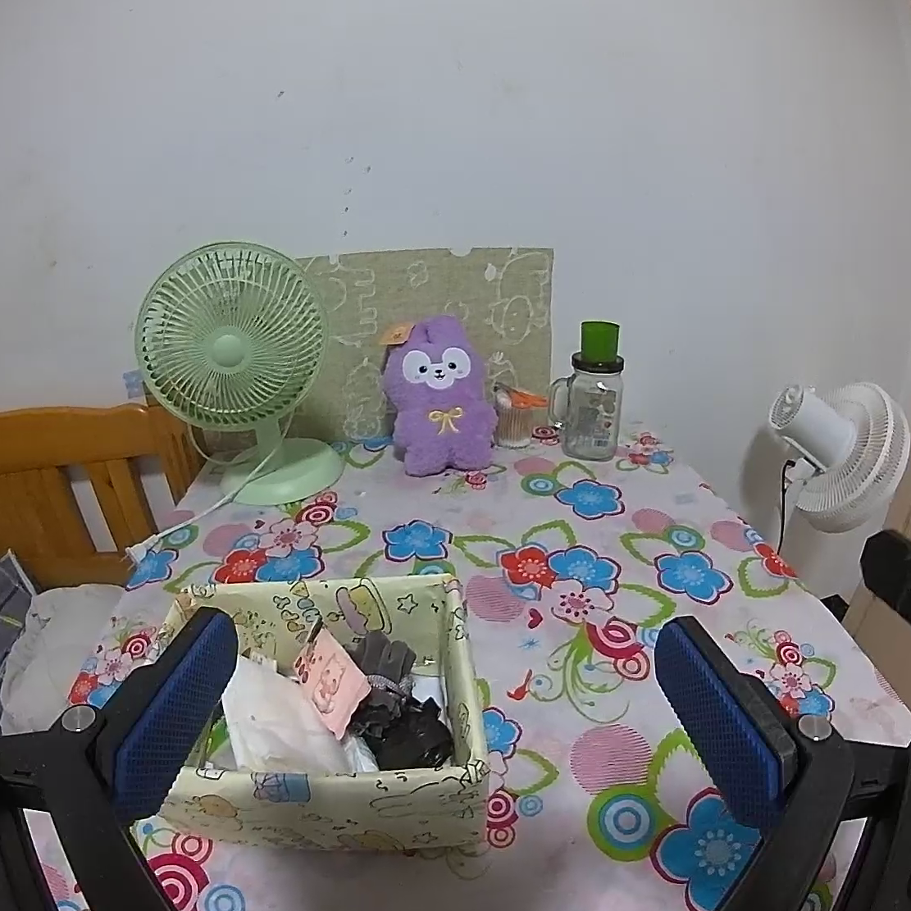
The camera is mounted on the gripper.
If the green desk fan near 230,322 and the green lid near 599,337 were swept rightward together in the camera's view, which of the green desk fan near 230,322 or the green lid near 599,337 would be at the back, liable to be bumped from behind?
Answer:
the green desk fan
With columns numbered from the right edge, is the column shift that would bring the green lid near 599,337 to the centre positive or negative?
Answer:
positive
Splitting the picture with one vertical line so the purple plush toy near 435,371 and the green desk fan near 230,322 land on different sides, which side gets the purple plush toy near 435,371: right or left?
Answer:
right
